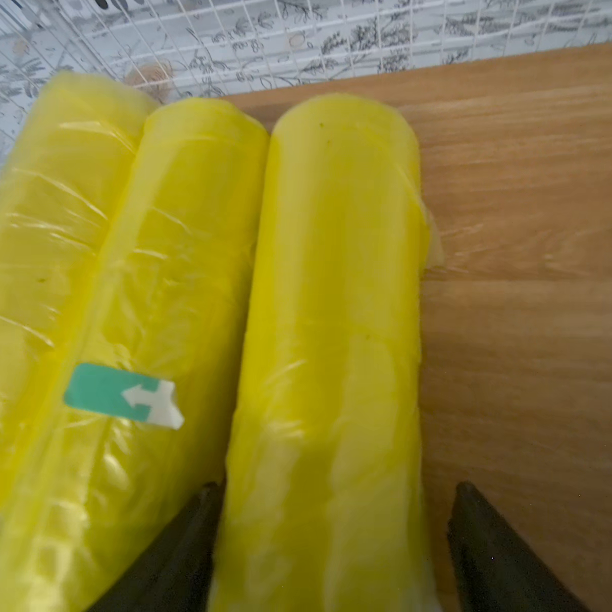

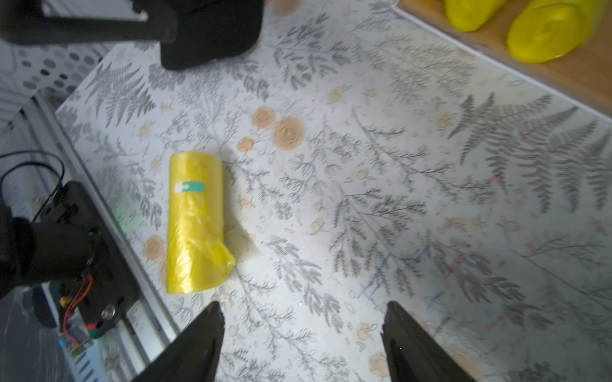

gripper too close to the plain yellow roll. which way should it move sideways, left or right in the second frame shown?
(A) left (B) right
(A)
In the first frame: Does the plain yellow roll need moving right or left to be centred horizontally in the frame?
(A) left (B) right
(B)
